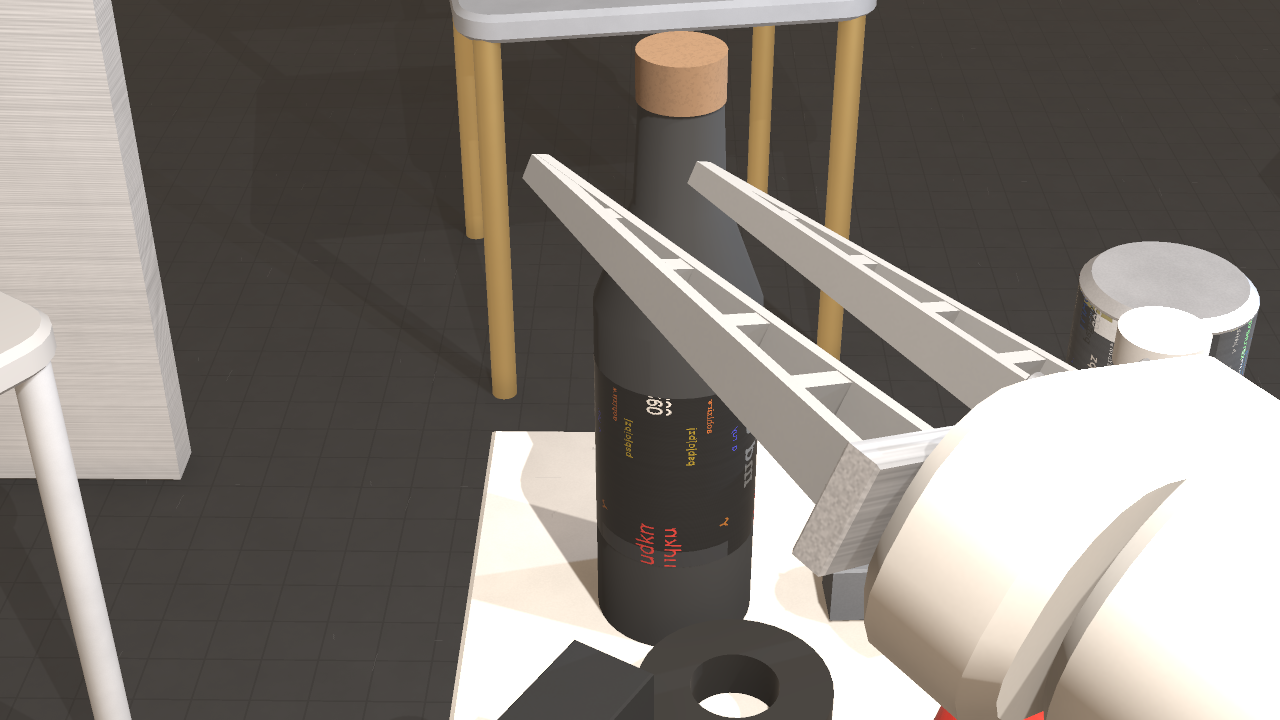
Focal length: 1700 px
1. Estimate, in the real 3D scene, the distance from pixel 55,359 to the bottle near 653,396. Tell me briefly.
Looks like 1.283 m.
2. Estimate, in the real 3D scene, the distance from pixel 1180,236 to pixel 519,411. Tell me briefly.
Looks like 0.944 m.
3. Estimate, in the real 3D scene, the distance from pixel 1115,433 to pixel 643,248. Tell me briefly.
Looks like 0.083 m.
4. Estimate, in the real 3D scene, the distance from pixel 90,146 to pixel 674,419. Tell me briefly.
Looks like 1.153 m.
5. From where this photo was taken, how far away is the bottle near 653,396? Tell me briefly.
I'd say 0.588 m.
